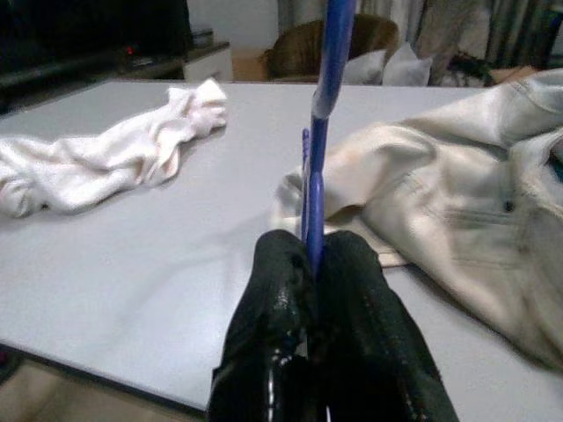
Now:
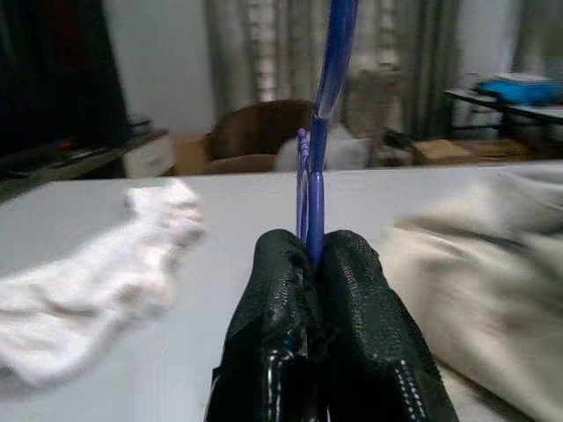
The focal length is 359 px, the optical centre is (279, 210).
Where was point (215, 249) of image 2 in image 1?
[230, 141]
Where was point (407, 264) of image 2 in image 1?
[369, 146]
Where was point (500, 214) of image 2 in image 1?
[501, 117]
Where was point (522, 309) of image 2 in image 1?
[481, 204]
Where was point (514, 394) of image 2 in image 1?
[430, 262]
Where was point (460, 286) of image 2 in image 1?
[417, 171]
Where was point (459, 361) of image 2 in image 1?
[395, 235]
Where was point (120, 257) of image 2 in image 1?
[138, 133]
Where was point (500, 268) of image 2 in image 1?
[470, 164]
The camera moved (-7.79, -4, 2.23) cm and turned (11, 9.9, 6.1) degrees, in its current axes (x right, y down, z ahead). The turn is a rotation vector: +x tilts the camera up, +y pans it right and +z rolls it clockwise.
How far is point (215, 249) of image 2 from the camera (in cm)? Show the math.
Same point in image 1: (230, 141)
Lens distortion: small
Without the rotation = (230, 141) rotated by (-11, -9.9, -6.1) degrees = (162, 219)
Parallax in x = 162 − 215 = -53 px
Pixels from centre = 162 − 279 = -117 px
Depth = (focal length × move right − pixels from centre × move ahead) / parallax = (359 × (-7.79) − (-117) × 2.23) / (-53) = (-2796.61 − (-260.91)) / (-53) = -2535.7 / (-53) = 47.8 cm
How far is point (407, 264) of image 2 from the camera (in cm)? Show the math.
Same point in image 1: (369, 146)
Lens distortion: small
Without the rotation = (369, 146) rotated by (-11, -9.9, -6.1) degrees = (301, 211)
Parallax in x = 301 − 407 = -106 px
Pixels from centre = 301 − 279 = 22 px
Depth = (focal length × move right − pixels from centre × move ahead) / parallax = (359 × (-7.79) − 22 × 2.23) / (-106) = (-2796.61 − 49.06) / (-106) = -2845.67 / (-106) = 26.8 cm
